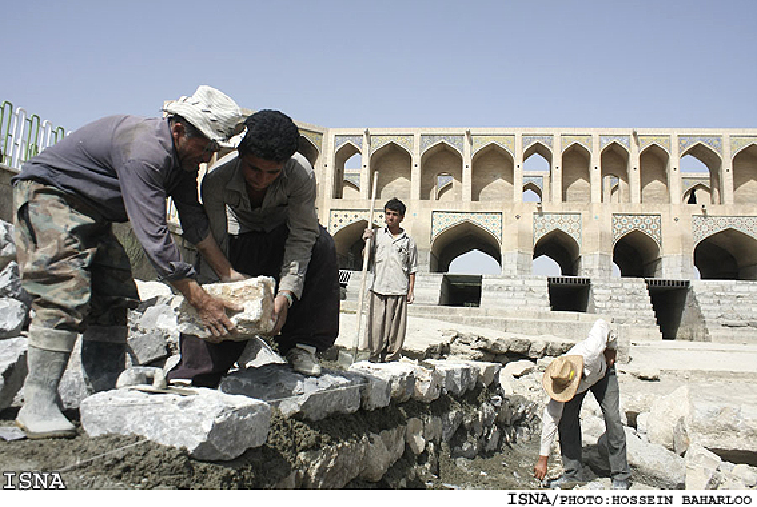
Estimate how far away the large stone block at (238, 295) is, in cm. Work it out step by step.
Endpoints: (177, 317), (274, 305)
Physical size ≈ 35.2 cm
Apparent size = √((274 − 177)² + (317 − 305)²) = 98 px
Focal length ≈ 570 px
Distance from the camera = focal length × physical size / apparent size = 570 × 35.2 / 98 = 204.7 cm
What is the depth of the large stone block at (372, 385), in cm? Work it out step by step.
Endpoints: (363, 361), (380, 408)
Physical size ≈ 24.5 cm
Apparent size = √((380 − 363)² + (408 − 361)²) = 50 px
Distance from the camera = focal length × physical size / apparent size = 570 × 24.5 / 50 = 279.3 cm
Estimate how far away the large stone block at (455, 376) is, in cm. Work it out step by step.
Endpoints: (426, 361), (473, 367)
Physical size ≈ 33.5 cm
Apparent size = √((473 − 426)² + (367 − 361)²) = 47 px
Distance from the camera = focal length × physical size / apparent size = 570 × 33.5 / 47 = 406.3 cm
